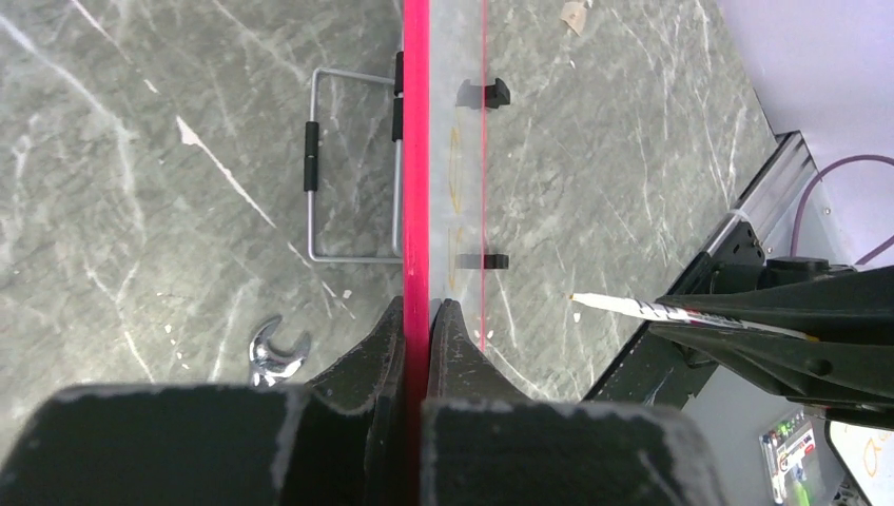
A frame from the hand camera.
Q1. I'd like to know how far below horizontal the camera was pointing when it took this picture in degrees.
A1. 64

